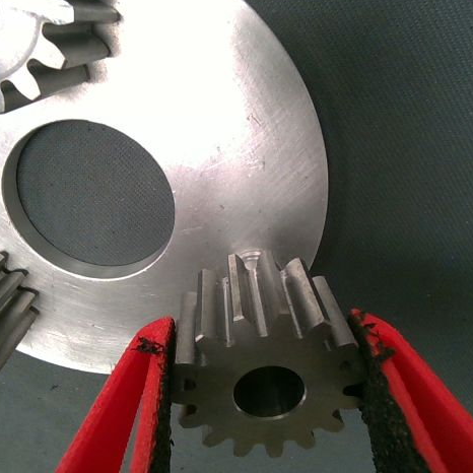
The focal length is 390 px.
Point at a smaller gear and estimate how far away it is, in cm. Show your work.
Pixel: (265, 376)
Endpoints: (266, 449), (272, 256)
Apparent size = √((272 − 266)² + (449 − 256)²) = 193 px
True size ≈ 4.5 cm
Distance from the camera = focal length × true size / apparent size = 390 × 4.5 / 193 = 9.1 cm
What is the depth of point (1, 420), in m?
0.17
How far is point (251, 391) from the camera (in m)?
0.09
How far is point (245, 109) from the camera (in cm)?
10.1
